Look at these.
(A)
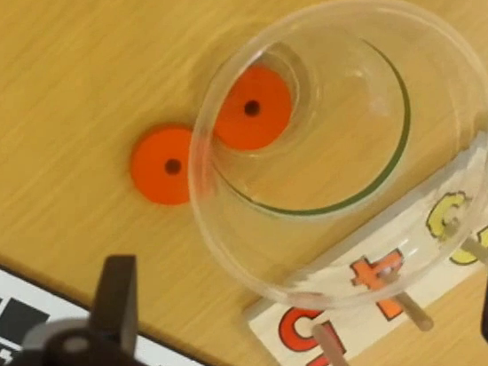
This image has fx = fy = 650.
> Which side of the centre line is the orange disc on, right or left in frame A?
left
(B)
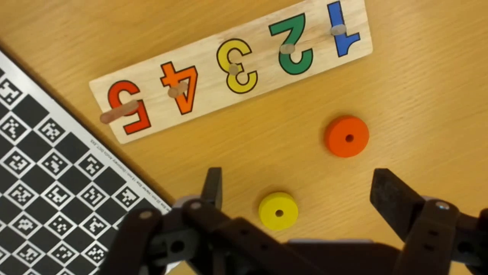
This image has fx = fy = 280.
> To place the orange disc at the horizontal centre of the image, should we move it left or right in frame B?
left
